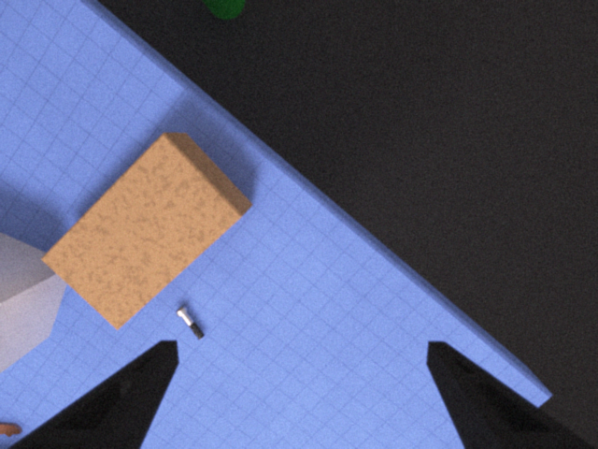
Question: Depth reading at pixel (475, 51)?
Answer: 88 cm

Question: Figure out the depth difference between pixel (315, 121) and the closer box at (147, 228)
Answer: 78 cm

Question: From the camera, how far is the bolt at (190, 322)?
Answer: 19 cm

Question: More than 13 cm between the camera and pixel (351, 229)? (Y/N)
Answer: Y

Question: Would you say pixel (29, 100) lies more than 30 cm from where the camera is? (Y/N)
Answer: N

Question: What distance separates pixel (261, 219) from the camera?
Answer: 18 cm

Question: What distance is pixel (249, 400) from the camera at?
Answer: 20 cm

